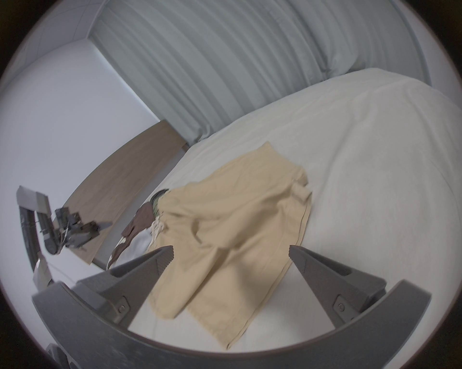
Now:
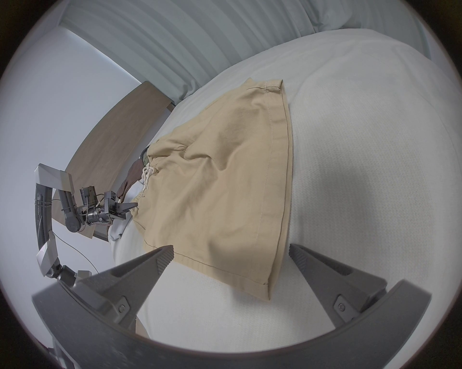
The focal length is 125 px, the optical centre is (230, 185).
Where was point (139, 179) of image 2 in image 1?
[147, 227]
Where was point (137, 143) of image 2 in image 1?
[148, 180]
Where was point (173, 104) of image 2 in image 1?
[188, 145]
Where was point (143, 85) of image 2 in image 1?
[161, 123]
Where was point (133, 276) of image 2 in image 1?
on the gripper
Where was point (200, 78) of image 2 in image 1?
[214, 123]
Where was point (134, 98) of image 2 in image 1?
[151, 135]
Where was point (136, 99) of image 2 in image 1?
[152, 136]
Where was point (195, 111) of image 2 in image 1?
[209, 165]
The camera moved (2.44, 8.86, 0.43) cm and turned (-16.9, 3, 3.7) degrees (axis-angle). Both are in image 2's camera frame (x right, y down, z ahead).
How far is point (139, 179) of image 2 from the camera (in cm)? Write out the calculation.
Match in image 1: (147, 227)
Lens distortion: too large to triangulate
Depth: about 44.5 cm
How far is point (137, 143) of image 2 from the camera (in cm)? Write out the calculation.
Match in image 1: (148, 180)
Lens distortion: too large to triangulate
Depth: about 90.3 cm
